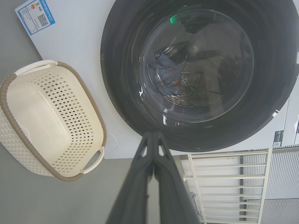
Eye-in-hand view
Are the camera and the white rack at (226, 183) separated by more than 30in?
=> Yes
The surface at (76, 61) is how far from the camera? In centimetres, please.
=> It's 44.1cm away.
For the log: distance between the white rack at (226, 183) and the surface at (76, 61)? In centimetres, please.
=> I'd say 180.7cm.
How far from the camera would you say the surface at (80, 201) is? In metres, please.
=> Around 0.528m.
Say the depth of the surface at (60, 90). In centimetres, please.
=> It's roughly 45.9cm from the lens.
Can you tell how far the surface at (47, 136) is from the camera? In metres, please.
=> It's 0.466m away.
